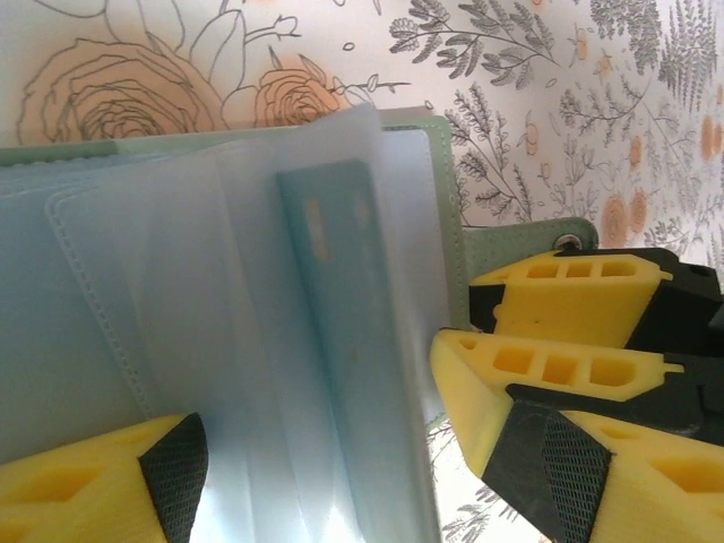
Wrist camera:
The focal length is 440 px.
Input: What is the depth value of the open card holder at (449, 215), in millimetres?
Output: ~152mm
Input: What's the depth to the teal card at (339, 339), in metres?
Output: ~0.117m
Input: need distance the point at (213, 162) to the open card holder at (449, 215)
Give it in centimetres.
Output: ~8.3cm
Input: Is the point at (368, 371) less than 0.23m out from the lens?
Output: yes
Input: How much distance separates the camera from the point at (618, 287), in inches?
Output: ~5.5in
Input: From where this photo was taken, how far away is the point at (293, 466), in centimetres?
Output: ~11.7cm
